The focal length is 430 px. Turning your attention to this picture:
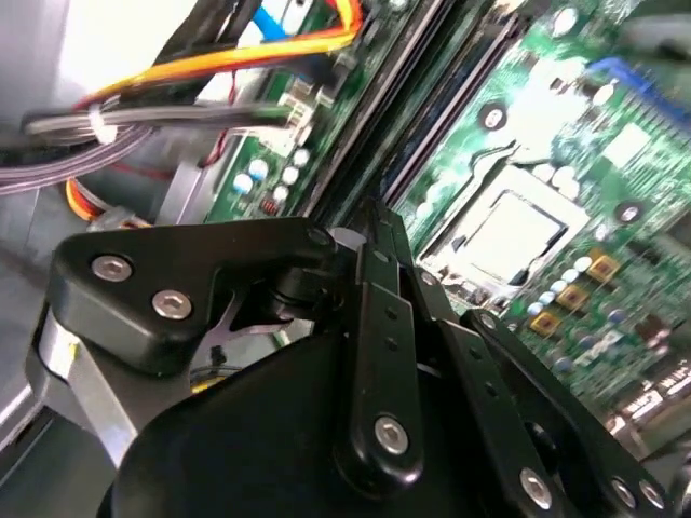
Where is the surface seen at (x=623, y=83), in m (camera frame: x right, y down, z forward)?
(0.103, -0.064, 0.156)

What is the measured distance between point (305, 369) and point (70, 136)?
10.0 cm

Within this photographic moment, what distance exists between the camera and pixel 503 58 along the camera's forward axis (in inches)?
6.18

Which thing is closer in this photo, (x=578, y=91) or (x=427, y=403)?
(x=427, y=403)

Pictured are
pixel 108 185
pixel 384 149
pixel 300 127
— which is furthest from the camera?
pixel 108 185

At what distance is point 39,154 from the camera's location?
125 millimetres

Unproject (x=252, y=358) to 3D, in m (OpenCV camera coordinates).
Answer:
(-0.054, 0.061, 0.252)

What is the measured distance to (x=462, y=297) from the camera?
8.09 inches

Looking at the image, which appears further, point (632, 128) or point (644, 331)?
point (644, 331)

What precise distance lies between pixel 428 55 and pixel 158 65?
0.09 meters

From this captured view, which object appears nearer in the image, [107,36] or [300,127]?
[300,127]

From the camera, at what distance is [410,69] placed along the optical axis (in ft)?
0.51

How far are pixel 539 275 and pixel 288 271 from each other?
5.27 inches

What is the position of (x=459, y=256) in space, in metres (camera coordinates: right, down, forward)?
(0.052, 0.000, 0.193)

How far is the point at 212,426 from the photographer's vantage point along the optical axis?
61 mm

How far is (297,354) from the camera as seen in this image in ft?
0.27

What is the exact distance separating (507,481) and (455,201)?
13.4cm

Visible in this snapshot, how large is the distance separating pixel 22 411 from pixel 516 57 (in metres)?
0.23

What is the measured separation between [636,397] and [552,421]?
177 millimetres

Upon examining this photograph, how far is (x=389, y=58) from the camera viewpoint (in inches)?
6.01

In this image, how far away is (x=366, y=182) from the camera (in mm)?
180

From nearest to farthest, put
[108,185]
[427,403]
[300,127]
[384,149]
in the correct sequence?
[427,403]
[300,127]
[384,149]
[108,185]

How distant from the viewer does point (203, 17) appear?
0.11 m
